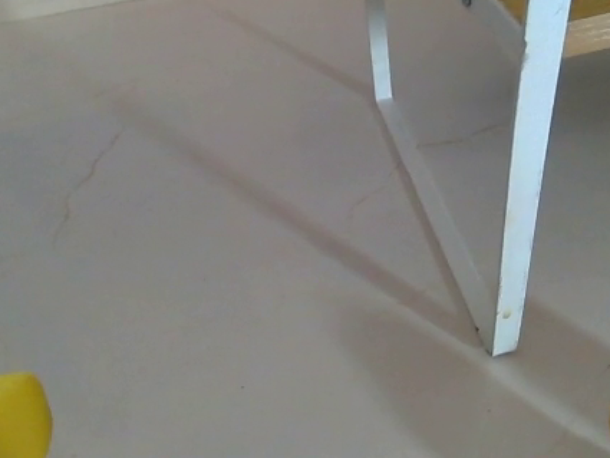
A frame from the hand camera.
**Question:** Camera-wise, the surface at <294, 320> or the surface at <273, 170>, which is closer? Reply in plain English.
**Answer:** Of the surface at <294, 320> and the surface at <273, 170>, the camera is closer to the surface at <294, 320>.

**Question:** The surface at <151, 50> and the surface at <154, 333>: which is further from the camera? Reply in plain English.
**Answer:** Of the pair the surface at <151, 50> and the surface at <154, 333>, the one farther out is the surface at <151, 50>.

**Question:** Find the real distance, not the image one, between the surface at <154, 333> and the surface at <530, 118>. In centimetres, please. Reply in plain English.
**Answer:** The actual distance between the surface at <154, 333> and the surface at <530, 118> is close to 21.3 centimeters.

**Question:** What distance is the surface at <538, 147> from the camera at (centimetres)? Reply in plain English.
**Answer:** In this image, the depth of the surface at <538, 147> is roughly 16.9 centimeters.

